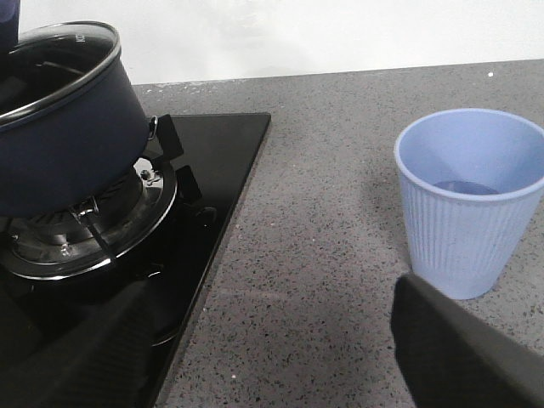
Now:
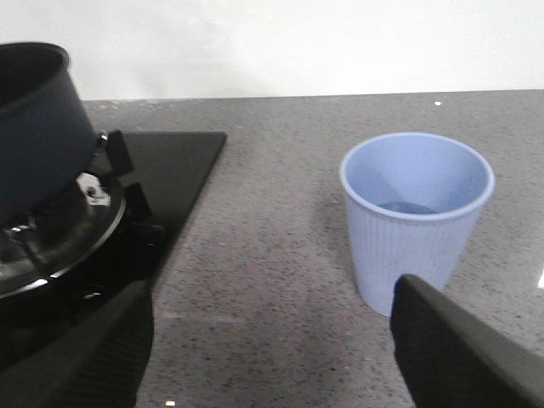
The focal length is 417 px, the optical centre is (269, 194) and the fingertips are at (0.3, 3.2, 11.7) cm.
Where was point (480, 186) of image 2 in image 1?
[543, 164]
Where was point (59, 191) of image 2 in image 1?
[117, 176]
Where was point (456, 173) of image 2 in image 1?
[518, 151]
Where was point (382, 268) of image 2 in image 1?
[439, 248]
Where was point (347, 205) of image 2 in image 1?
[400, 184]
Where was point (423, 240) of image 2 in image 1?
[482, 220]
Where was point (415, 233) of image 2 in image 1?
[473, 213]
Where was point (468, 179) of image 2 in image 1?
[532, 158]
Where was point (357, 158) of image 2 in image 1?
[411, 137]
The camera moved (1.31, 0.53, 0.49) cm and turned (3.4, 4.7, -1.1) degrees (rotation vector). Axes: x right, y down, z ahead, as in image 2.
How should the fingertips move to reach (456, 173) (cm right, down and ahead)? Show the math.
In image 1: (518, 151)
Lens distortion: small
With the camera's turn undone = (518, 151) rotated by (-3.4, -4.7, 1.1) degrees = (473, 181)
Disparity in x = 473 - 456 = 17 px
Pixels from centre = 473 - 269 = 204 px
Depth = (focal length × move right - pixels from centre × move ahead) / disparity = (417 × 1.31 - 204 × 0.49) / 17 = (546.27 - 99.96) / 17 = 446.31 / 17 = 26.3 cm
Right of the camera ≈ 11.6 cm
Down from the camera ≈ -1.3 cm
Offset = (right, down, depth) - fingertips = (11.6, -1.3, 26.3) - (0.3, 3.2, 11.7) = (11.3, -4.5, 14.6) cm
Between the fingers? no
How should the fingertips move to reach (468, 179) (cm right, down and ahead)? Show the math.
In image 1: (532, 158)
Lens distortion: small
With the camera's turn undone = (532, 158) rotated by (-3.4, -4.7, 1.1) degrees = (486, 188)
Disparity in x = 486 - 468 = 18 px
Pixels from centre = 486 - 269 = 217 px
Depth = (focal length × move right - pixels from centre × move ahead) / disparity = (417 × 1.31 - 217 × 0.49) / 18 = (546.27 - 106.33) / 18 = 439.94 / 18 = 24.4 cm
Right of the camera ≈ 11.5 cm
Down from the camera ≈ -0.8 cm
Offset = (right, down, depth) - fingertips = (11.5, -0.8, 24.4) - (0.3, 3.2, 11.7) = (11.2, -4.0, 12.7) cm
Between the fingers? no
